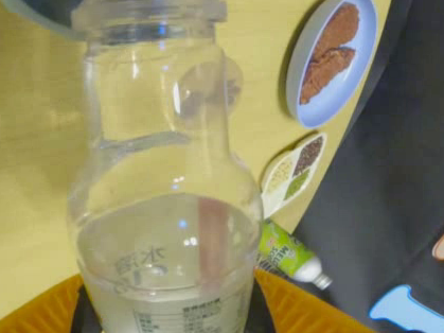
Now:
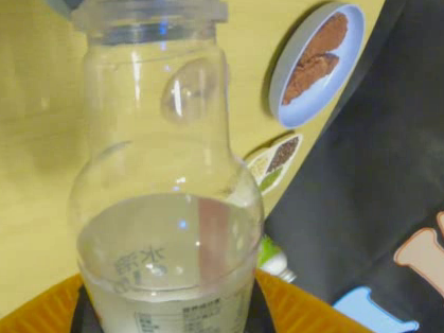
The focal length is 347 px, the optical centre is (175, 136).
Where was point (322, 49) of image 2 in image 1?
[336, 42]
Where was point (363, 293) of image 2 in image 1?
[404, 291]
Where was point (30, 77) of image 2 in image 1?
[30, 93]
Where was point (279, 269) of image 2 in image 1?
[313, 275]
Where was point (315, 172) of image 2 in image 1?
[344, 171]
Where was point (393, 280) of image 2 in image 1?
[434, 275]
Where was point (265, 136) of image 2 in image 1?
[287, 138]
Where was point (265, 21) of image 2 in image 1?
[272, 17]
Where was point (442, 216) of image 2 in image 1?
out of view
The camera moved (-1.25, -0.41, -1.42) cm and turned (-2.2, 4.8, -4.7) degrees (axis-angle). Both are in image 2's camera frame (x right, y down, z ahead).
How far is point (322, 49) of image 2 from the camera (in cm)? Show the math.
In image 1: (336, 42)
Lens distortion: too large to triangulate
Depth by eye ≈ 40.4 cm
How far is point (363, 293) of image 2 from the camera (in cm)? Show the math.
In image 1: (404, 291)
Lens distortion: too large to triangulate
Depth by eye ≈ 74.7 cm
